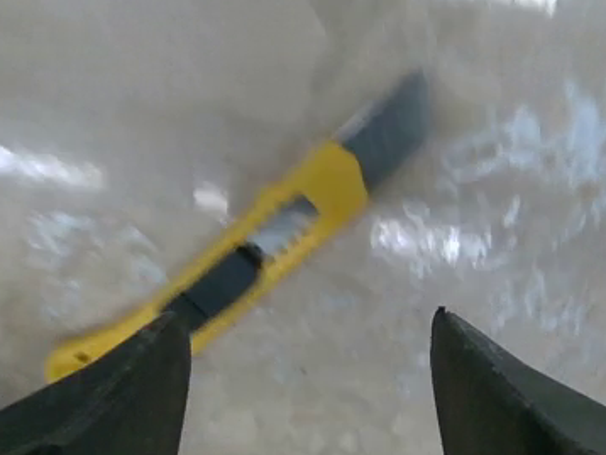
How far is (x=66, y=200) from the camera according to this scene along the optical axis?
21.1 centimetres

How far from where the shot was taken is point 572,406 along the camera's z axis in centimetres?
9.0

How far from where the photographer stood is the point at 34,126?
0.20m

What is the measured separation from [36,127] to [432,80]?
0.391 feet

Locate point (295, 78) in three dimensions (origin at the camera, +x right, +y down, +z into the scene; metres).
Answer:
(-0.002, -0.043, 0.194)

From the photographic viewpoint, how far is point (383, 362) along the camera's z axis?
22.5cm

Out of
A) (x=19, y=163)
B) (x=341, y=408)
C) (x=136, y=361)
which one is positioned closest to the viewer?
(x=136, y=361)

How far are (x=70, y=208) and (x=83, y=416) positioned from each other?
5.33 inches

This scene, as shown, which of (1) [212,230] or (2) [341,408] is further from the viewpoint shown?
(2) [341,408]

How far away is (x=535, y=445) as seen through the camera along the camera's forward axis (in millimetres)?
78

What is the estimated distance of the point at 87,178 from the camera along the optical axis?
0.682 ft

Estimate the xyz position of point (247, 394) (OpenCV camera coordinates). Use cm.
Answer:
(-1.9, 5.9, 23.2)

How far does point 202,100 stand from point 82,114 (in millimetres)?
37

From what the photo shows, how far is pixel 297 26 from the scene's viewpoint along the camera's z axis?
189 mm

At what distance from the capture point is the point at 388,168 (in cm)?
19.6

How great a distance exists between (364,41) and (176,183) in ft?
0.23

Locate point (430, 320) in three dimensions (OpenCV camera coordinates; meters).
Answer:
(0.042, 0.031, 0.219)

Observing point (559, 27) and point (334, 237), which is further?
point (334, 237)

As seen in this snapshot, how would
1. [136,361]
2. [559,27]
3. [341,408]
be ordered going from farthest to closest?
[341,408]
[559,27]
[136,361]

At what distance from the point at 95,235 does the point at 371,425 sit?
0.12 m

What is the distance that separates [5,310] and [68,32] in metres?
0.10

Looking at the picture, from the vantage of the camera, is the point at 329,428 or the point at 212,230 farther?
the point at 329,428

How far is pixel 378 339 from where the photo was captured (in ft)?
0.73
